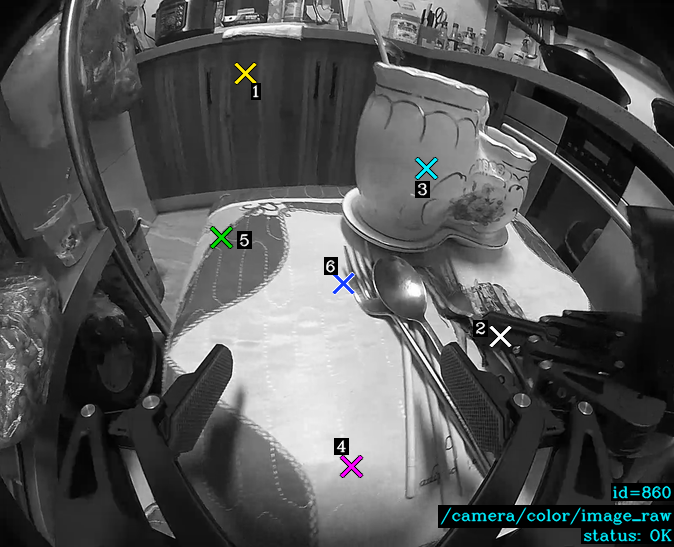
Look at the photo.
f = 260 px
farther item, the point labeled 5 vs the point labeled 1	point labeled 1
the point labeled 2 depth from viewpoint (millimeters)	143
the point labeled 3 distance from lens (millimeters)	151
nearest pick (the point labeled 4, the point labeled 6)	point labeled 4
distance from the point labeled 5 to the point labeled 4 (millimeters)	203
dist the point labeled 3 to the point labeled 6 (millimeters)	103
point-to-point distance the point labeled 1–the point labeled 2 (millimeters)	1033
